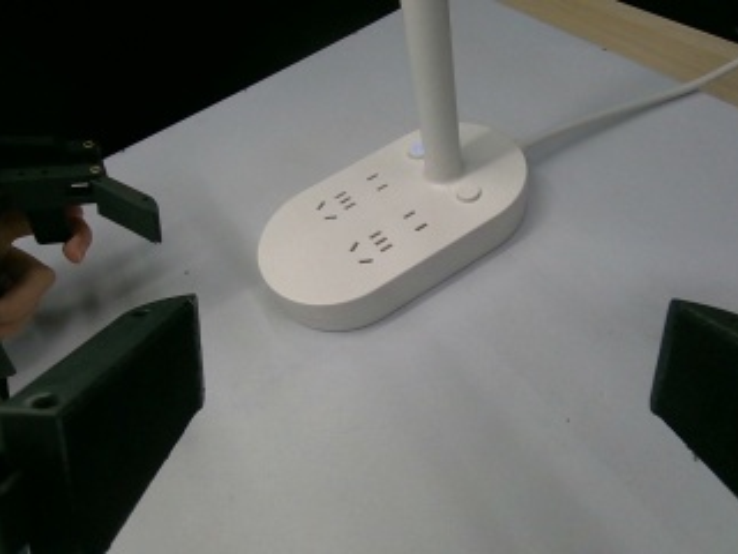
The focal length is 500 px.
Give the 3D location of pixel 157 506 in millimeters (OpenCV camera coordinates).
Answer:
(-109, 118, 258)

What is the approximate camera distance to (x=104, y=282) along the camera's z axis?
14.40 inches

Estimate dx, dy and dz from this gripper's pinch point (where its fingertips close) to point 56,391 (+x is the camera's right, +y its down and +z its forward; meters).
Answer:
(-0.049, 0.008, -0.049)

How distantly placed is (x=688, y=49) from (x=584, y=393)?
0.317 m

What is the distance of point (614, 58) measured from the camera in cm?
39.9

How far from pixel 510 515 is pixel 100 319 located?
0.287 metres

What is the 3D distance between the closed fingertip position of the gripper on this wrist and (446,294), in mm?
190

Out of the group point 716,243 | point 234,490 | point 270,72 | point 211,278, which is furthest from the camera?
point 270,72

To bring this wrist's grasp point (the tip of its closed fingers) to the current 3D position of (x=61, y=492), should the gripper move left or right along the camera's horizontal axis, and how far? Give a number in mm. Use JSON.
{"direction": "left", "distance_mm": 47}

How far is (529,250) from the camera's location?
30.5cm

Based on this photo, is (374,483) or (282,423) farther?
(282,423)

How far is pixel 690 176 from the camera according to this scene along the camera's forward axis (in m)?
0.313

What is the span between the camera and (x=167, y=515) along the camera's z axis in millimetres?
254

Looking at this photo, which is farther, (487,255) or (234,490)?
(487,255)

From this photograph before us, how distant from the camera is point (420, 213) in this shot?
0.300 meters

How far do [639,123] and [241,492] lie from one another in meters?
0.350

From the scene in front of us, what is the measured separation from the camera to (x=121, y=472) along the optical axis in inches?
2.75

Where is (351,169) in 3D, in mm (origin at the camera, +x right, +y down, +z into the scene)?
(-12, -72, 337)

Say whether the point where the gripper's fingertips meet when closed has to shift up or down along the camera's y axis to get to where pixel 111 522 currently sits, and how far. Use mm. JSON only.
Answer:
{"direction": "down", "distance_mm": 27}

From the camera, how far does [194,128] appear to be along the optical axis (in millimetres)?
463

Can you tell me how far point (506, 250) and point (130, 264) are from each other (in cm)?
26.8

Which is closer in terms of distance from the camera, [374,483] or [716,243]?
[374,483]

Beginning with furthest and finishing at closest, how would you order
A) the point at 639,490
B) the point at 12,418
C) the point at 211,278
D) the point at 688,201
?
the point at 211,278 > the point at 688,201 > the point at 639,490 > the point at 12,418

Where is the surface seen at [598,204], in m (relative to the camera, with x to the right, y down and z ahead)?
(0.146, -0.046, 0.316)

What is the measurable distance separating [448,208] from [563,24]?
0.882ft

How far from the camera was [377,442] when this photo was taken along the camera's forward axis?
255 millimetres

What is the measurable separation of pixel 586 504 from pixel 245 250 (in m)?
0.258
